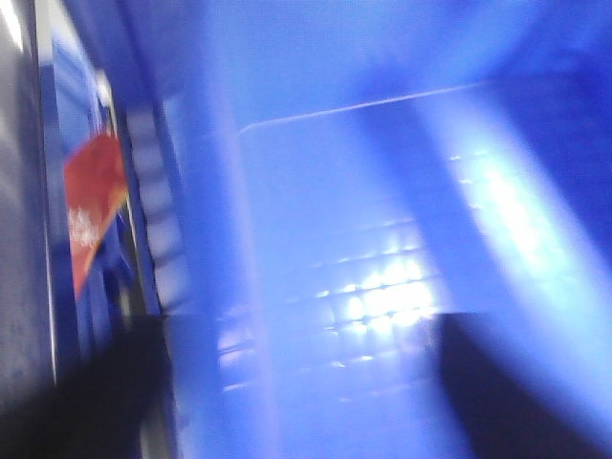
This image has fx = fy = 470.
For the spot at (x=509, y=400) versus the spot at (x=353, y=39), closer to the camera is the spot at (x=509, y=400).
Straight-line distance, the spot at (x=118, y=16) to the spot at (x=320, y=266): 21 centimetres.
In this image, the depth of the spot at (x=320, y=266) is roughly 31 centimetres.
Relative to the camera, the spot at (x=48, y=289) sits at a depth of 30 centimetres.
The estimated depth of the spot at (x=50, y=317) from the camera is 29 centimetres.
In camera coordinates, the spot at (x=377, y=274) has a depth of 31 centimetres.
